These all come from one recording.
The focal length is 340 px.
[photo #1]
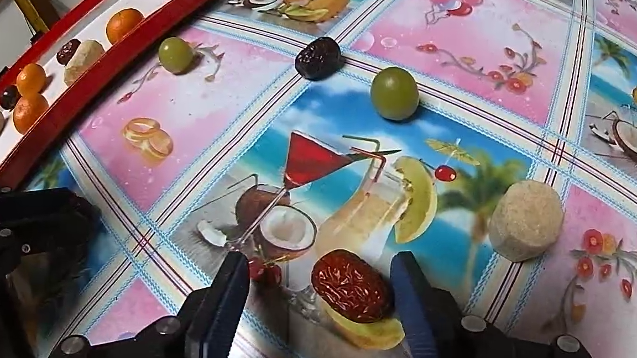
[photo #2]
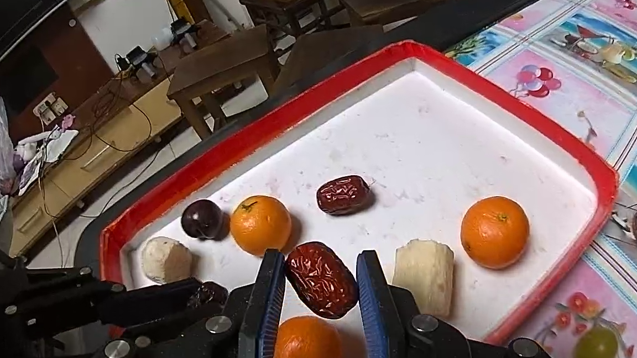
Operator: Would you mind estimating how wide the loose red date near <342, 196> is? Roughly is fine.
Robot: 1 inch.
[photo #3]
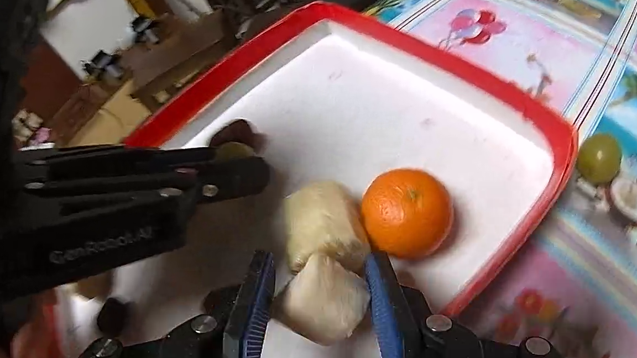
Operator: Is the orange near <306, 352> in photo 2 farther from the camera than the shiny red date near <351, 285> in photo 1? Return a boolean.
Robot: True
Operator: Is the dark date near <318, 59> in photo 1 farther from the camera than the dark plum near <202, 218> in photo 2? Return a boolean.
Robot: False
